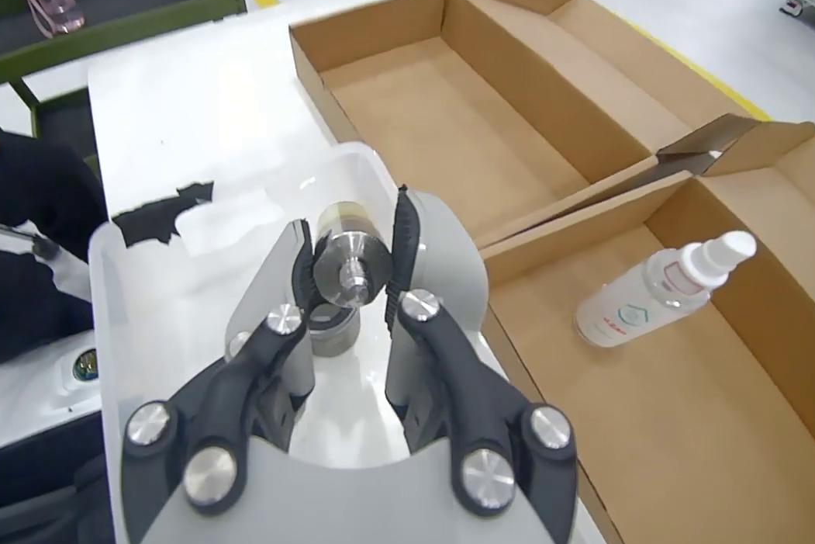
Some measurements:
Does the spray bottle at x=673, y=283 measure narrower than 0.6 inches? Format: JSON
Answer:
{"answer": false}
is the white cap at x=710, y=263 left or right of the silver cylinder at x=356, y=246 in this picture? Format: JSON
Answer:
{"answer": "right"}
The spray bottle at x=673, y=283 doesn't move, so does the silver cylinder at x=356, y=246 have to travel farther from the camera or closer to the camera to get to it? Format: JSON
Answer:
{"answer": "farther"}
